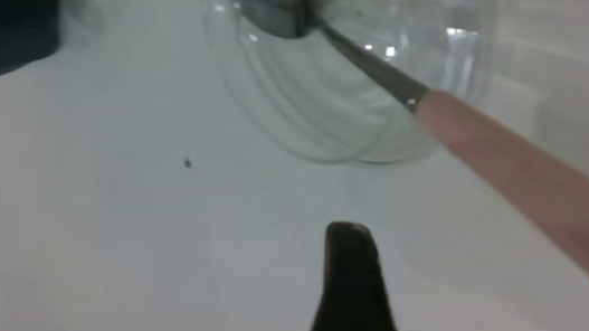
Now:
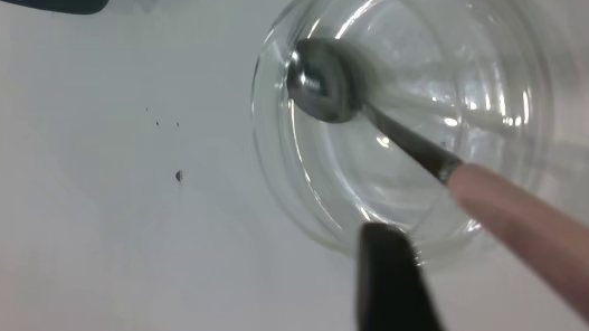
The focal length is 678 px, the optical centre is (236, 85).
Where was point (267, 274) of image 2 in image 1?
[295, 205]
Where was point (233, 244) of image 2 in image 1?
[257, 195]
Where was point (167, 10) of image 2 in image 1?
[116, 23]
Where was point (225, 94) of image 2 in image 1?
[191, 68]
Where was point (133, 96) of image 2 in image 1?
[125, 114]
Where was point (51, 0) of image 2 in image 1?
[9, 56]
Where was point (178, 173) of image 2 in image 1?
[186, 161]
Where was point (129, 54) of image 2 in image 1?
[105, 79]
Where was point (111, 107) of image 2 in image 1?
[113, 134]
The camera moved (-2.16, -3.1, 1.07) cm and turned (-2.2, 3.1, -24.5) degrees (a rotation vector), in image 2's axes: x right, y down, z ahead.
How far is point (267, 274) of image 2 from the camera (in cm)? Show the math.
Match in image 1: (295, 205)
Lens distortion: small
With the camera's turn undone = (295, 205) rotated by (2.2, -3.1, 24.5) degrees = (210, 185)
Parallax in y = 185 - 274 = -89 px
Pixels from centre = 185 - 85 = 100 px
Depth = (focal length * move down - pixels from centre * move ahead) / parallax = (678 * (-3.1) - 100 * 1.07) / (-89) = (-2101.8 - 107) / (-89) = -2208.8 / (-89) = 24.8 cm
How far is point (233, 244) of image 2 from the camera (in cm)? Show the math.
Match in image 1: (257, 195)
Lens distortion: small
With the camera's turn undone = (257, 195) rotated by (2.2, -3.1, 24.5) degrees = (180, 160)
Parallax in y = 160 - 244 = -84 px
Pixels from centre = 160 - 85 = 75 px
Depth = (focal length * move down - pixels from centre * move ahead) / parallax = (678 * (-3.1) - 75 * 1.07) / (-84) = (-2101.8 - 80.25) / (-84) = -2182.05 / (-84) = 26.0 cm
